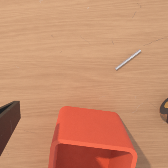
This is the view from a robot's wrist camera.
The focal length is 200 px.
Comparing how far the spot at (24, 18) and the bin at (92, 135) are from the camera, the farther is the spot at (24, 18).
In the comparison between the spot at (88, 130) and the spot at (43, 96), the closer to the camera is the spot at (88, 130).
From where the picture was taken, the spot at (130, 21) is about 20.6 centimeters away.
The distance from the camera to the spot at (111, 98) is 22.6 centimeters.
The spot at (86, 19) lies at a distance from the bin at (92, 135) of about 11.3 centimeters.
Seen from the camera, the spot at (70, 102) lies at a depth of 22.7 centimeters.
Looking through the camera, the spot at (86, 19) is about 20.4 centimeters away.
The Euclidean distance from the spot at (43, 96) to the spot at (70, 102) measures 3.1 centimeters.
